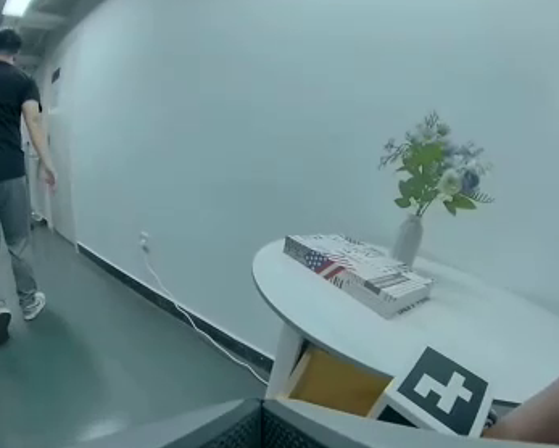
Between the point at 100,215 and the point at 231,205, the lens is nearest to the point at 231,205.
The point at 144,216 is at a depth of 129.0cm.
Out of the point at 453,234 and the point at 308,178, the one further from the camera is the point at 308,178.
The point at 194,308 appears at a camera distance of 118.4cm.
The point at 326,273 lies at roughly 39.6cm from the camera.
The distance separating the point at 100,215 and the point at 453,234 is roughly 203.2cm.
